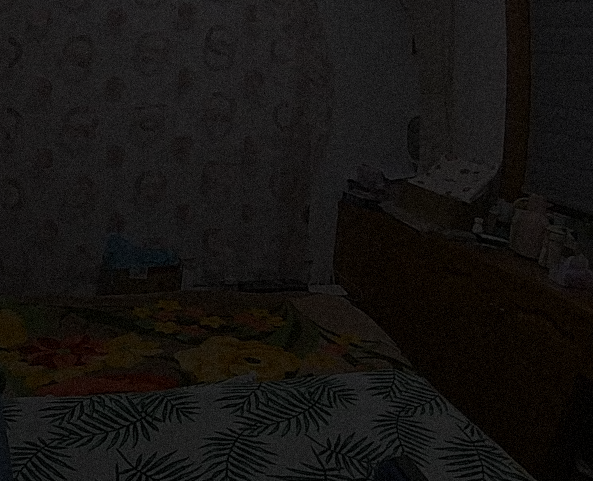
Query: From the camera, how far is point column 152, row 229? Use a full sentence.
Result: The camera is separated from point column 152, row 229 by 2.26 metres.
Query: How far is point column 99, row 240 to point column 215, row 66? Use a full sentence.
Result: The estimated distance from point column 215, row 66 to point column 99, row 240 is 1.00 metres.
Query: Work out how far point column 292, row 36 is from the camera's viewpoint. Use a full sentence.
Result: Point column 292, row 36 has a depth from the camera of 2.37 metres.
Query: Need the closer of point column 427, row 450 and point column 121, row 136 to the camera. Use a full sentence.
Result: The nearer to the camera, of point column 427, row 450 and point column 121, row 136, is point column 427, row 450.
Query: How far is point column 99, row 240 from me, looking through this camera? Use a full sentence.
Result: From the viewpoint of this photo, point column 99, row 240 is 2.17 metres away.
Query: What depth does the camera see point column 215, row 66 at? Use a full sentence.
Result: In camera coordinates, point column 215, row 66 has a depth of 2.25 metres.
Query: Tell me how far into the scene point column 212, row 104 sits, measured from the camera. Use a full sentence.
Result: From the look of it, point column 212, row 104 is 2.27 metres from the camera.
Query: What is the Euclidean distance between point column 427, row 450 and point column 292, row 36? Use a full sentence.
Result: Going straight from point column 427, row 450 to point column 292, row 36 covers 2.24 metres.
